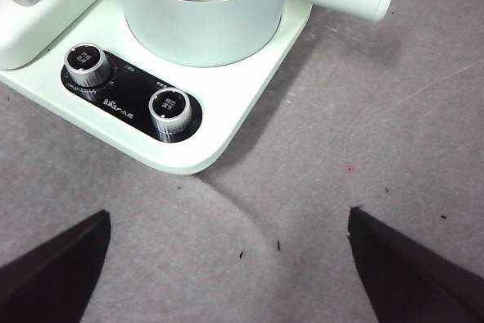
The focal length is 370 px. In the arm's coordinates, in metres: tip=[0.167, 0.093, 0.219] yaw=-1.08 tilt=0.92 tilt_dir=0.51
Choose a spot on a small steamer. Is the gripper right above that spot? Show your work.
Small steamer: pixel (198, 23)
Going straight down, the gripper lands at: (233, 301)
Gap right in the image ≈ -0.027 m
Gap up in the image ≈ 0.183 m
Image right, in the arm's axes = (cos(yaw), sin(yaw)) = (cos(-1.08), sin(-1.08)) = (0.471, -0.882)
Image up, in the arm's axes = (-sin(yaw), cos(yaw)) = (0.882, 0.471)
Move = gap right × image right + gap up × image up = -0.027 × (0.471, -0.882) + 0.183 × (0.882, 0.471) = (0.149, 0.110) m
New position = tip + move = (0.167, 0.093) + (0.149, 0.110) = (0.316, 0.203) m
Distance to move = √(0.149² + 0.110²) = 0.185 m
Lined up (within 0.02 m)? 0.185 ≥ 0.02, so no
